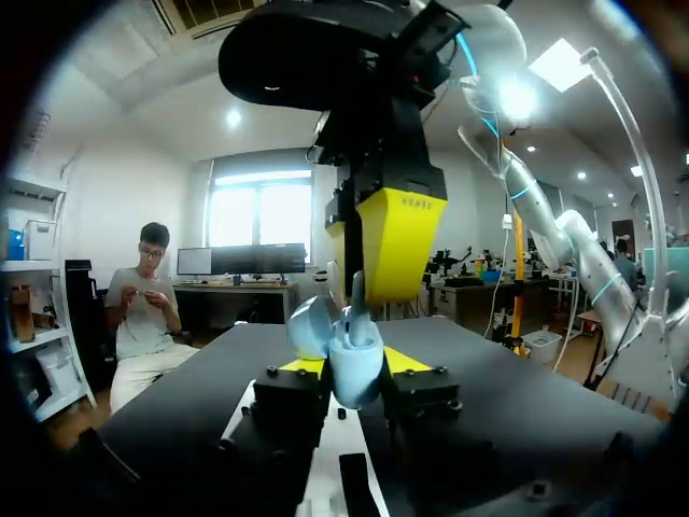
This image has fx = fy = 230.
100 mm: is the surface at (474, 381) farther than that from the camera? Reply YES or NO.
YES
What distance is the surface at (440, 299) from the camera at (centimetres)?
169.7 cm from the camera.
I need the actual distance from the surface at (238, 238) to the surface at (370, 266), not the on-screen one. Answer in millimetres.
My estimate is 3104 mm.
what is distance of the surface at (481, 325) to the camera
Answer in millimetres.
Maybe 1452 mm.
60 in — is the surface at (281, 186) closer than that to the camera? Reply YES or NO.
NO
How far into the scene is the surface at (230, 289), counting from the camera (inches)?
I'd estimate 73.0 in.
